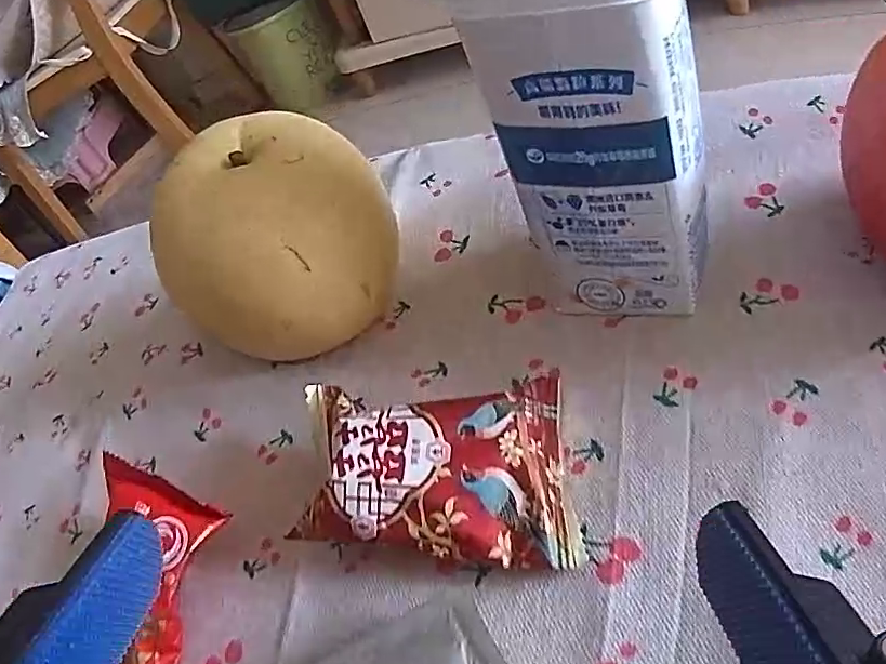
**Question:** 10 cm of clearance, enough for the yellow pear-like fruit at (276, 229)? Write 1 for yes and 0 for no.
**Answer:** 1

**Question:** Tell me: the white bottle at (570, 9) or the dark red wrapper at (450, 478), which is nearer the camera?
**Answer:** white bottle

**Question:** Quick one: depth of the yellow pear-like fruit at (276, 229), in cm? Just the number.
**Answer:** 18.5

